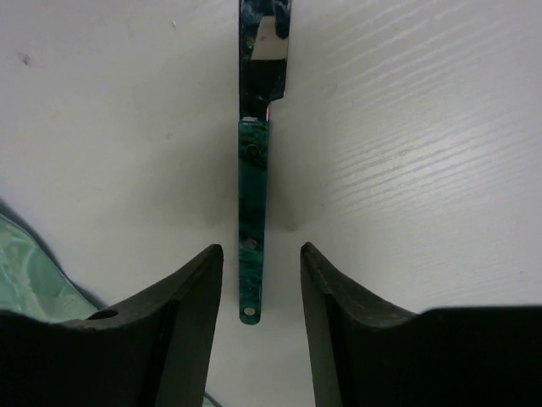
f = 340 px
Do you think the green-handled knife near (252, 213) or the surface at (222, 325) is closer to the camera? The green-handled knife near (252, 213).
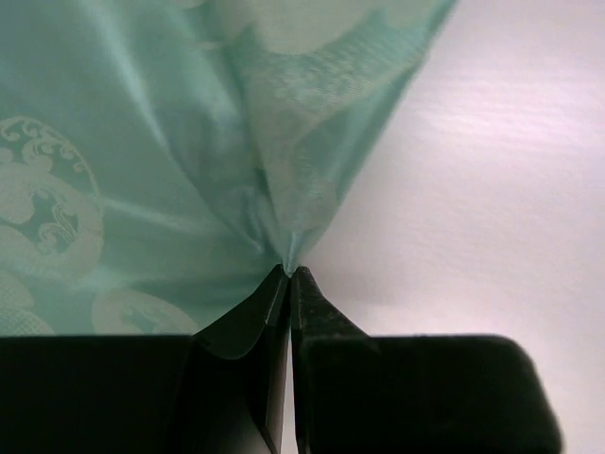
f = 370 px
Do you think the surface at (146, 37) or the surface at (206, 300) is closer to the camera? The surface at (146, 37).
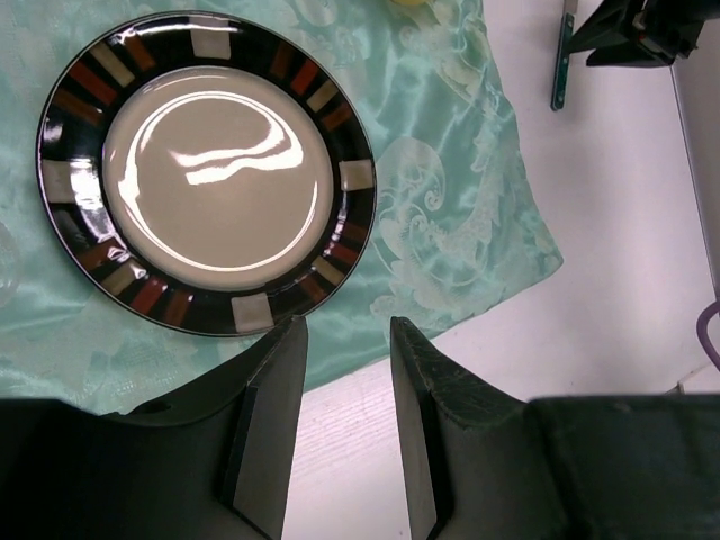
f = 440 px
Do you think the surface at (95, 155) or the surface at (663, 365) is closer to the camera? The surface at (95, 155).
